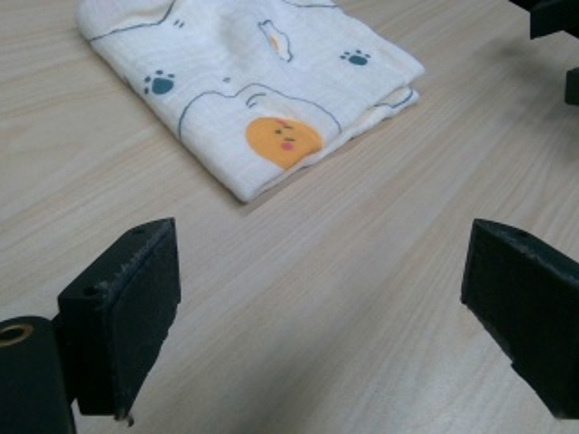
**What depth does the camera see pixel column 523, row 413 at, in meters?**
0.140 m

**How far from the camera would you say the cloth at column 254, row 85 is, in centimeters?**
19.5 cm

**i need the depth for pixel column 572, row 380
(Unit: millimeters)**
67 mm

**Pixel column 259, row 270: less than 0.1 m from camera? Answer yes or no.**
no

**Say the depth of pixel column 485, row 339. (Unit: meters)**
0.155 m

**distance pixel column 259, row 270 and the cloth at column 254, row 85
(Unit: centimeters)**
9.6 cm

